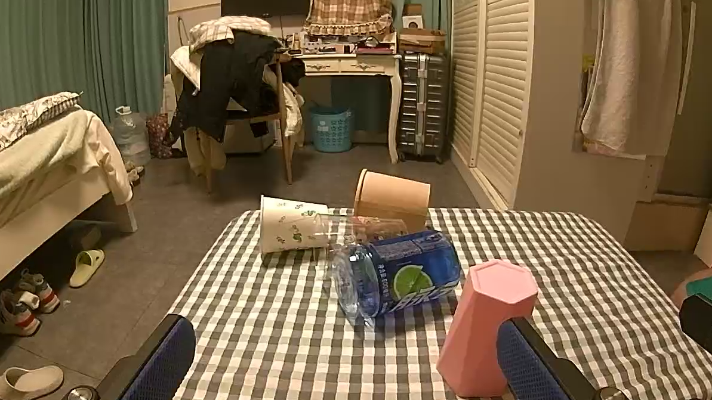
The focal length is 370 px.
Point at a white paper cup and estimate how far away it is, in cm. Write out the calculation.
Pixel: (290, 224)
Endpoints: (261, 225), (325, 225)
Size in the image = 325 − 261 = 64 px
Physical size ≈ 7.5 cm
Distance from the camera = focal length × physical size / size in the image = 370 × 7.5 / 64 = 43.4 cm
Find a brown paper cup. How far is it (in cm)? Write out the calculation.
Pixel: (380, 195)
Endpoints: (355, 193), (427, 210)
Size in the image = √((427 − 355)² + (210 − 193)²) = 74 px
Physical size ≈ 8.8 cm
Distance from the camera = focal length × physical size / size in the image = 370 × 8.8 / 74 = 44.0 cm
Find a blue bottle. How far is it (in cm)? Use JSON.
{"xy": [387, 275], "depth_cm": 31.5}
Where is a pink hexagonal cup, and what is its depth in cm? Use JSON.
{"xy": [499, 291], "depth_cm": 22.5}
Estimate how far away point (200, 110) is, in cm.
159.9
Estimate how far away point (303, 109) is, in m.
2.672
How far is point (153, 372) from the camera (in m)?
0.080
